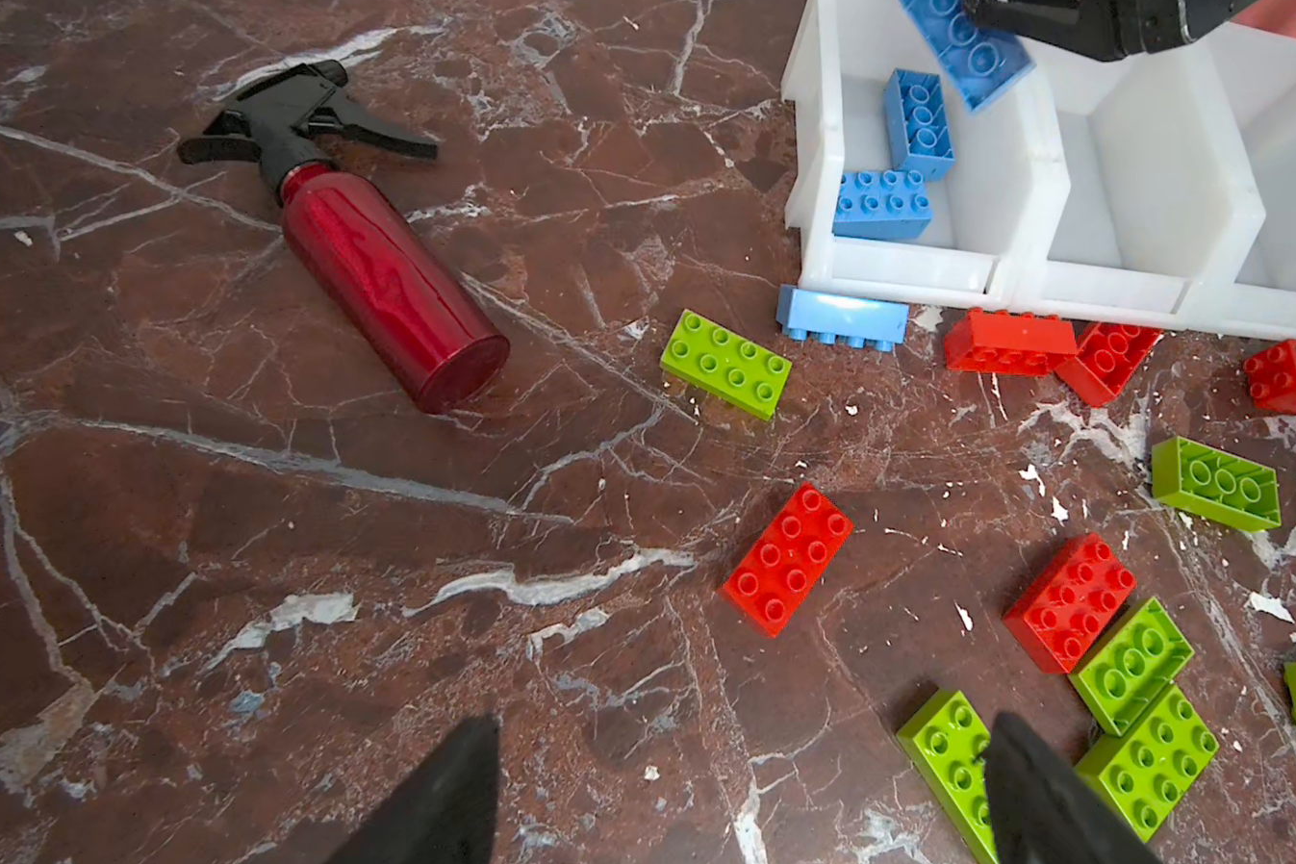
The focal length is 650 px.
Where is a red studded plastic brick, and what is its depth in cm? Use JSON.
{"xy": [774, 578], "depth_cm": 29.6}
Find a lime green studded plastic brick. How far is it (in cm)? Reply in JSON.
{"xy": [709, 358], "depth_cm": 33.3}
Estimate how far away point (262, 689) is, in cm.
26.0
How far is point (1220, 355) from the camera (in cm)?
42.2
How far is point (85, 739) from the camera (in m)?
0.243
